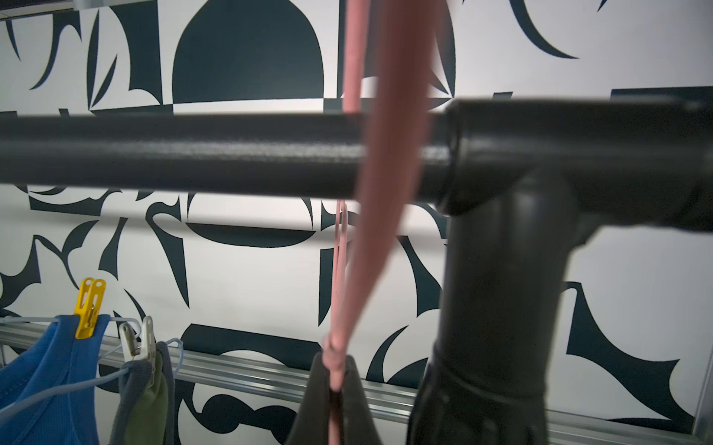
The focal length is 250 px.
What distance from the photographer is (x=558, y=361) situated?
0.311 meters

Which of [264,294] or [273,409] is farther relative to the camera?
[273,409]

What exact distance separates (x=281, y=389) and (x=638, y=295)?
1.540 feet

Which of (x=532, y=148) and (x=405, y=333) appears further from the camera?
(x=405, y=333)

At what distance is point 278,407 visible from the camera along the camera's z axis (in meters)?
0.413

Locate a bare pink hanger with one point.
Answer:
[385,154]

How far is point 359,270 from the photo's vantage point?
73mm

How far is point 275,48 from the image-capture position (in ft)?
1.077

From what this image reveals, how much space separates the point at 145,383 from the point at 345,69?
362 millimetres

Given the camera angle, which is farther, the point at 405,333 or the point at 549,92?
the point at 405,333

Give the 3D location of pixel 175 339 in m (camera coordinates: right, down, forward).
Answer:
(-0.289, 0.185, 0.429)

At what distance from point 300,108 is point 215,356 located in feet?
1.300

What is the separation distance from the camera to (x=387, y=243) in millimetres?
68

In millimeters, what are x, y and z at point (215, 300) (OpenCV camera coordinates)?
(-209, 115, 408)

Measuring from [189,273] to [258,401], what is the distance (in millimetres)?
231

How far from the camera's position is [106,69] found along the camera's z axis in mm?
384

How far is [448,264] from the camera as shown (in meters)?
0.063

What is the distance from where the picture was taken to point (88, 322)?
0.849ft
